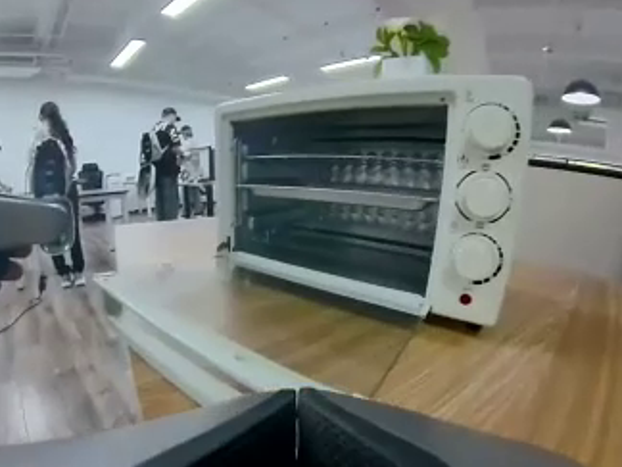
the oven seen at (x=377, y=198) breadth (millimetres): 261
